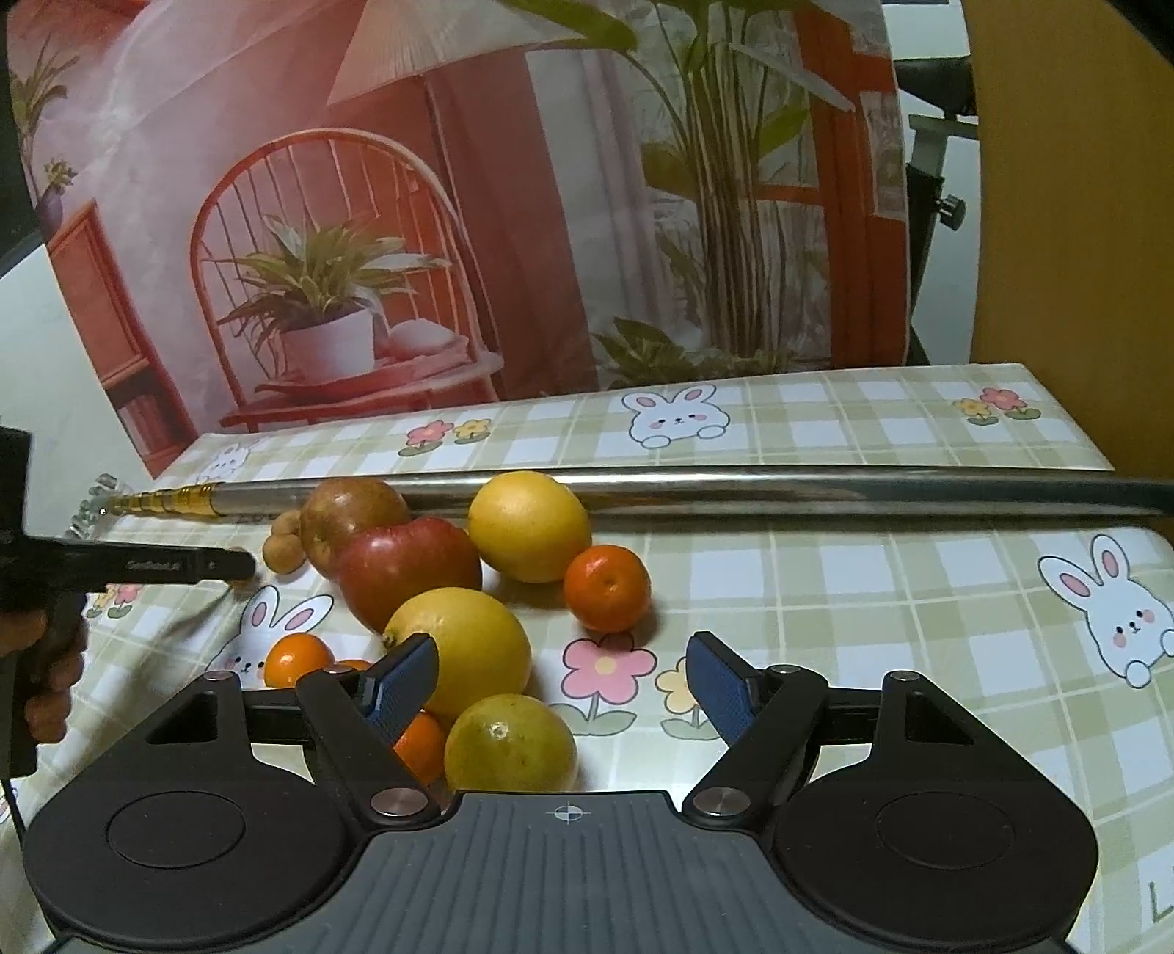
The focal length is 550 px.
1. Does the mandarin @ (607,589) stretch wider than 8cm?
No.
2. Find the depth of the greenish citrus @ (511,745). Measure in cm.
From the viewpoint of this photo, the greenish citrus @ (511,745) is 16.9cm away.
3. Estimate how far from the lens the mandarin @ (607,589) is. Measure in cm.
From the lens, the mandarin @ (607,589) is about 23.4cm away.
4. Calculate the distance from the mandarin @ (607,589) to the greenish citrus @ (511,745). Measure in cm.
A string stretched from the mandarin @ (607,589) to the greenish citrus @ (511,745) would measure 8.6cm.
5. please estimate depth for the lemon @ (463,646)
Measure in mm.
The distance from the camera to the lemon @ (463,646) is 199mm.
